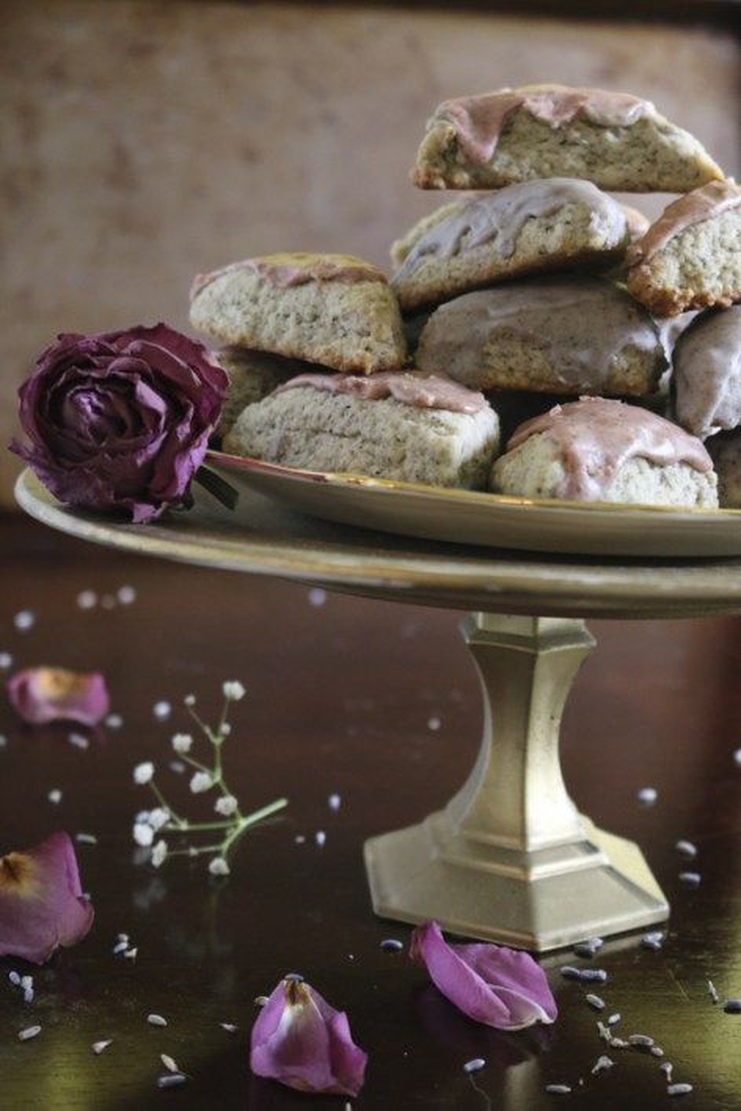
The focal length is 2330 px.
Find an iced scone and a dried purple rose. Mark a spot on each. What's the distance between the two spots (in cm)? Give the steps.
Iced scone: pixel (559, 142), depth ≈ 64.1 cm
Dried purple rose: pixel (121, 418), depth ≈ 58.6 cm
Gap across the image ≈ 14.0 cm
Depth gap = 64.1 - 58.6 = 5.5 cm
Total distance = sqrt(gap across the image^2 + depth gap^2) = sqrt(14.0^2 + 5.5^2) = 15.0 cm
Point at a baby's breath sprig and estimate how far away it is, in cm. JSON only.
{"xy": [198, 785], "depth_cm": 69.0}
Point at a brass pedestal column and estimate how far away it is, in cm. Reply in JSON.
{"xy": [517, 815], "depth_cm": 64.8}
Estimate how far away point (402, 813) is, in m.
0.705
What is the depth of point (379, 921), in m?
0.634
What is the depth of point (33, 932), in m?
0.601
